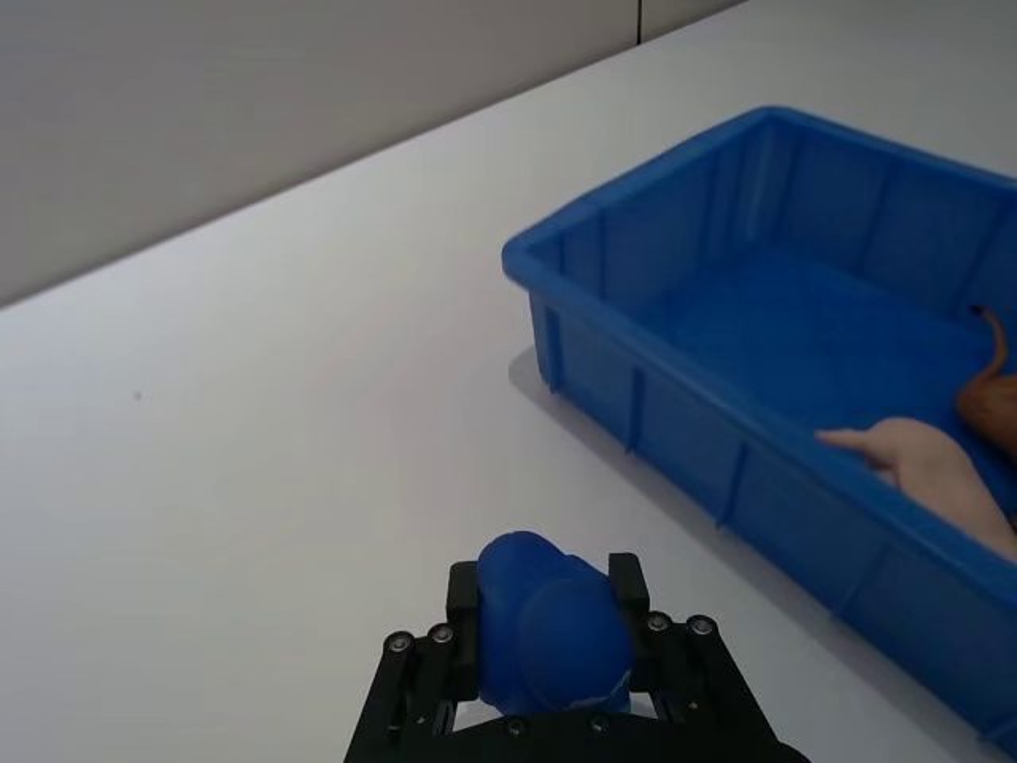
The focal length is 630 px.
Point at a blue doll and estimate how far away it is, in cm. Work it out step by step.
Pixel: (544, 622)
Edges: (478, 624), (626, 620)
Apparent size = sqrt((626 - 478)**2 + (624 - 620)**2) = 148 px
True size ~ 3.5 cm
Distance from the camera = focal length * true size / apparent size = 630 * 3.5 / 148 = 14.9 cm
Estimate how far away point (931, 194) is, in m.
0.266
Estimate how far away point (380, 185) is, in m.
0.439
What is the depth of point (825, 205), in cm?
30.8
